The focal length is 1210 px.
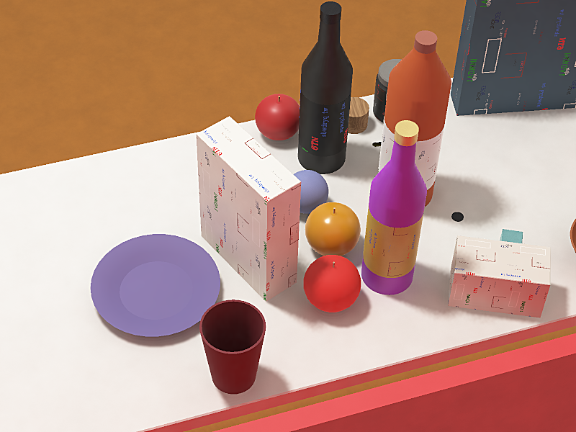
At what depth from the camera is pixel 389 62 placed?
75.77 inches

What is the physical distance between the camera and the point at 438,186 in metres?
1.880

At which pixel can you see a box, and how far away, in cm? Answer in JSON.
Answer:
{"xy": [248, 207], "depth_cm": 161.6}

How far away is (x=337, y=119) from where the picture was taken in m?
1.807

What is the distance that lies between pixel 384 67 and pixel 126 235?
1.603ft

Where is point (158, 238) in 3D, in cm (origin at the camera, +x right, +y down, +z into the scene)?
(-19.0, 3.3, 177.6)

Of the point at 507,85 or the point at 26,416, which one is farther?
the point at 507,85

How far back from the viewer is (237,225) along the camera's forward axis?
1673 millimetres

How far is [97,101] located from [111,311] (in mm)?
1562

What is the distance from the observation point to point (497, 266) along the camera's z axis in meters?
1.679

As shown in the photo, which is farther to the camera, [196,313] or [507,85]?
[507,85]

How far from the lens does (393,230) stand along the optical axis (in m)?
1.629

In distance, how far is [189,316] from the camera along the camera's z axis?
1.690 m

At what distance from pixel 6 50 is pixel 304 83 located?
1736 millimetres

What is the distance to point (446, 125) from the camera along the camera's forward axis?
6.455 ft

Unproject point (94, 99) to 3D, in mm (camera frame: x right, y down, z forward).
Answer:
(-509, -308, 3176)

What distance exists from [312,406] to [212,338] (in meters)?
0.558

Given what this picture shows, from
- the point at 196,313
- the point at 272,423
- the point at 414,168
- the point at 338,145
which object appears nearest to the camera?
the point at 272,423
